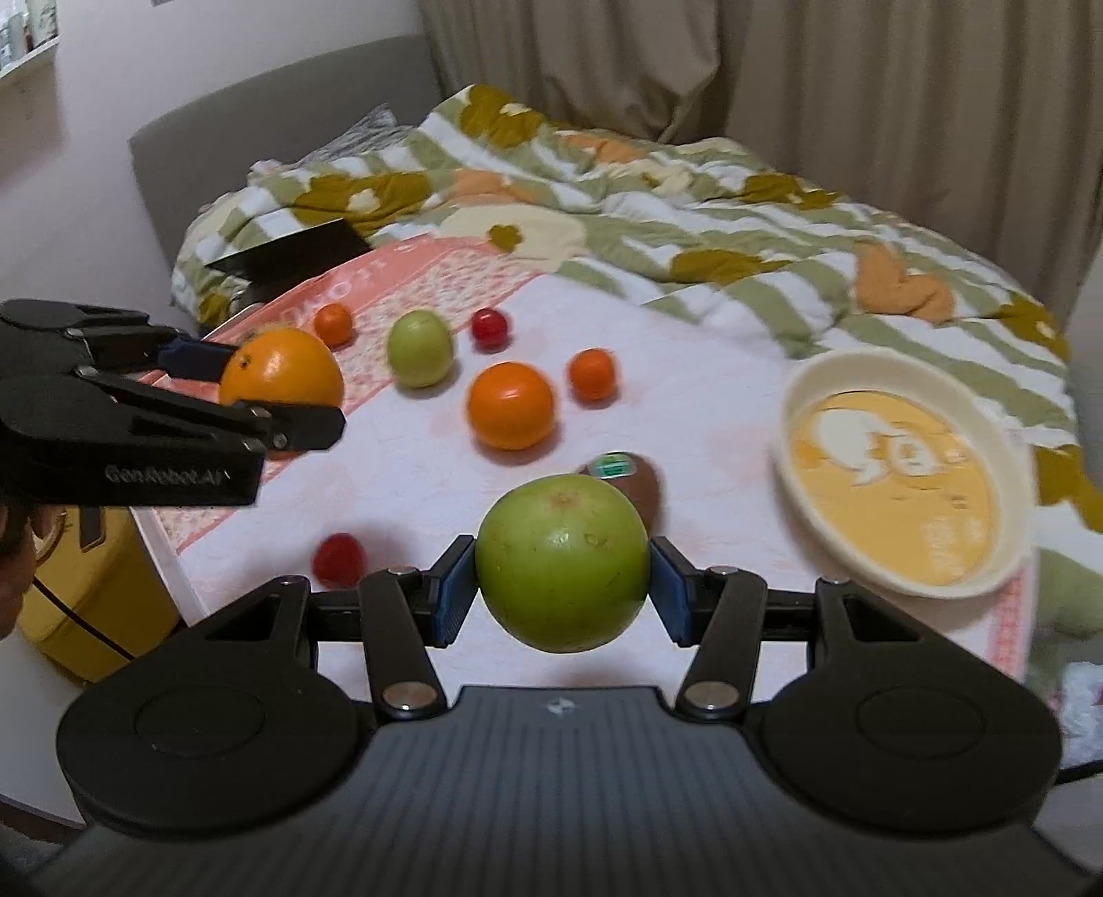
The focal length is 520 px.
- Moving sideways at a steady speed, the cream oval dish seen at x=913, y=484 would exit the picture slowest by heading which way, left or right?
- Left
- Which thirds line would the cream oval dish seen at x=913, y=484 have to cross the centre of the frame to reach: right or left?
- Left
